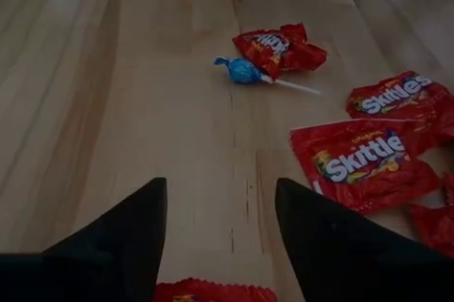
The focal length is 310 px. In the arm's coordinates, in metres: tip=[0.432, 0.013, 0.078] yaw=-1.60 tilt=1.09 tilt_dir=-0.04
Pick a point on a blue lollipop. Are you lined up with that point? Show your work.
Blue lollipop: pixel (245, 75)
Where the gripper would land if lowered straight down: (213, 271)
Error right in the image ≈ 0.030 m
Error up in the image ≈ 0.148 m
Image right, in the arm's axes = (cos(yaw), sin(yaw)) = (cos(-1.60), sin(-1.60)) = (-0.029, -1.000)
Image up, in the arm's axes = (-sin(yaw), cos(yaw)) = (1.000, -0.029)
Move = error right × image right + error up × image up = 0.030 × (-0.029, -1.000) + 0.148 × (1.000, -0.029) = (0.147, -0.034) m
Target = tip + move = (0.432, 0.013) + (0.147, -0.034) = (0.579, -0.021) m
Distance to move = √(0.147² + (-0.034)²) = 0.151 m
Lined up (within 0.02 m)? 0.151 ≥ 0.02, so no
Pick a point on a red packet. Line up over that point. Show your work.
Red packet: pixel (355, 153)
Where the gripper would land if lowered straight down: (213, 271)
Error right in the image ≈ 0.092 m
Error up in the image ≈ 0.067 m
Image right, in the arm's axes = (cos(yaw), sin(yaw)) = (cos(-1.60), sin(-1.60)) = (-0.029, -1.000)
Image up, in the arm's axes = (-sin(yaw), cos(yaw)) = (1.000, -0.029)
Move = error right × image right + error up × image up = 0.092 × (-0.029, -1.000) + 0.067 × (1.000, -0.029) = (0.064, -0.094) m
Target = tip + move = (0.432, 0.013) + (0.064, -0.094) = (0.496, -0.081) m
Distance to move = √(0.064² + (-0.094)²) = 0.114 m
Lined up to begin with (within 0.02 m)? 0.114 ≥ 0.02, so no
